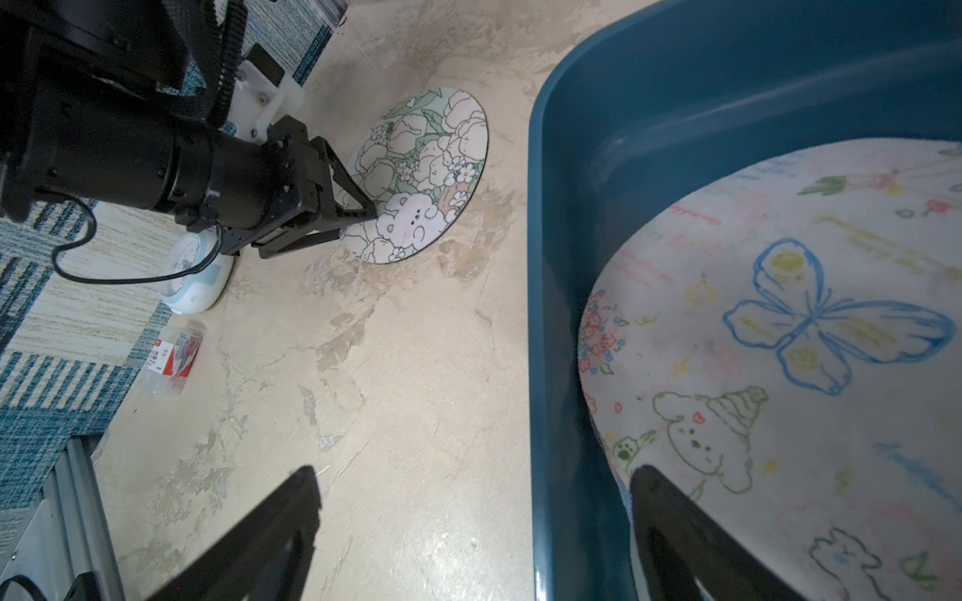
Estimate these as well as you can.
Q: Which way and how far, on each of its three axes, should the hand travel to reach the teal storage box at (573, 156), in centimeters? Number only. Positive means right and down and forward.
A: [+6.0, -6.7, +16.7]
